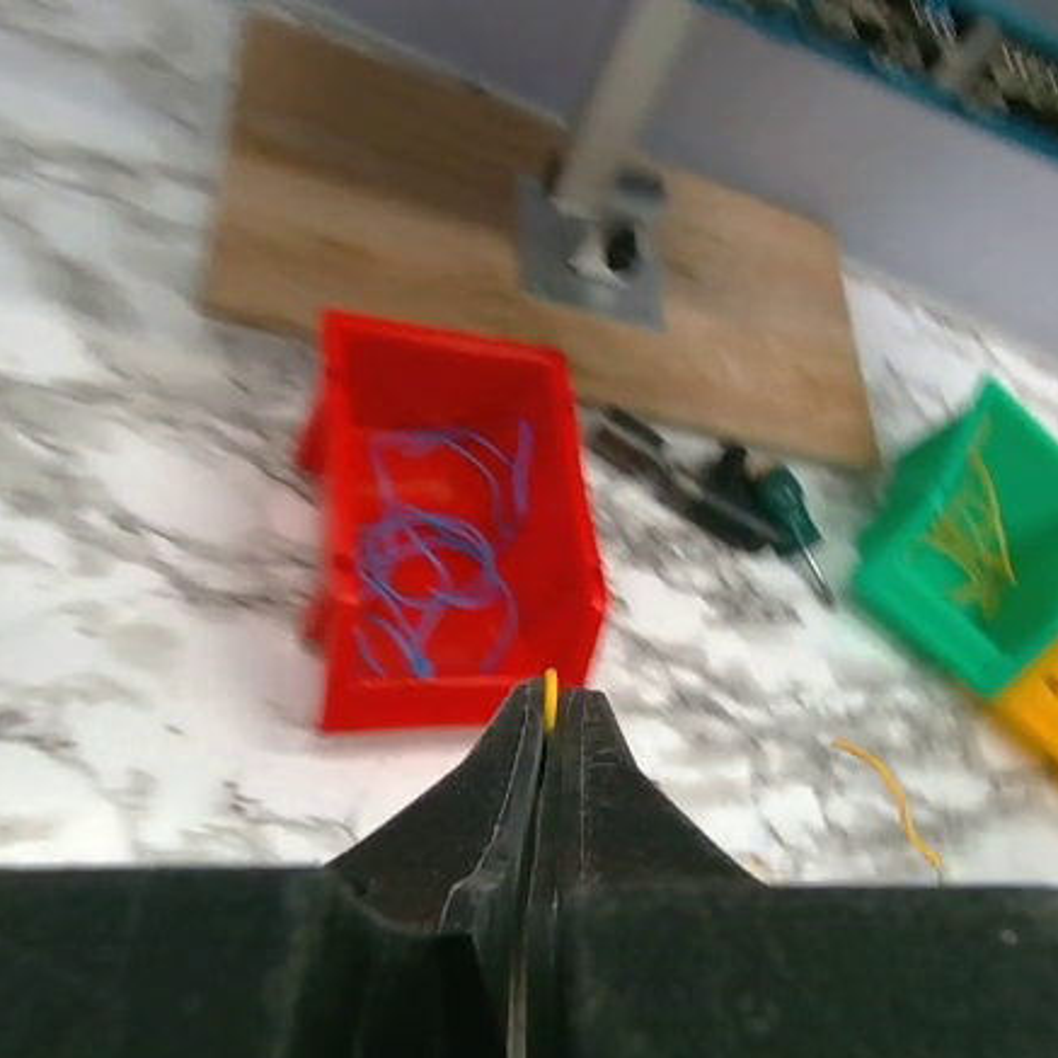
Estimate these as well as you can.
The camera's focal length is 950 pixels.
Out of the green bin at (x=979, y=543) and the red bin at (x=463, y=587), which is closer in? red bin
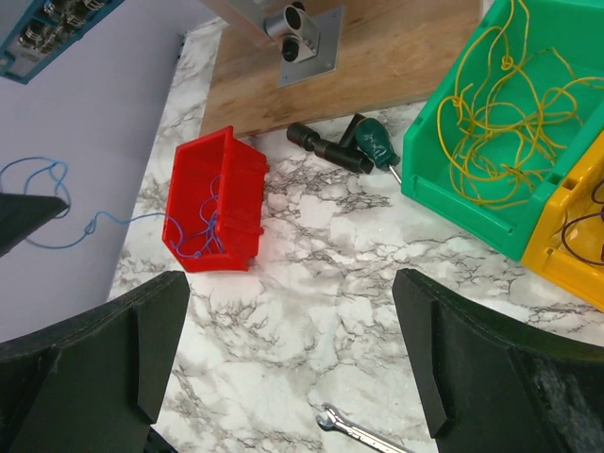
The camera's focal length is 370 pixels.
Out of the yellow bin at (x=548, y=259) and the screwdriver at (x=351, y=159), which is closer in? yellow bin
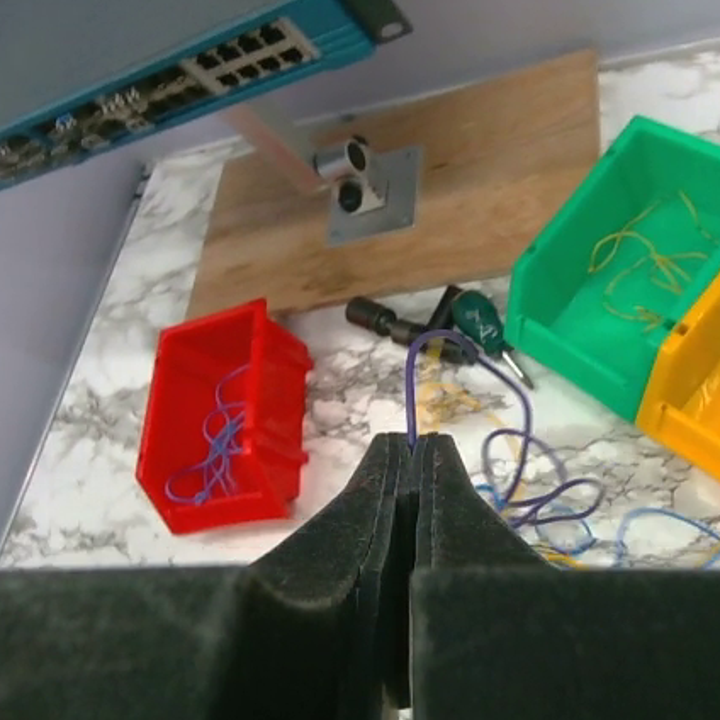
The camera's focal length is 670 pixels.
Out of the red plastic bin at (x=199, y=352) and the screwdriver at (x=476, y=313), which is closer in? screwdriver
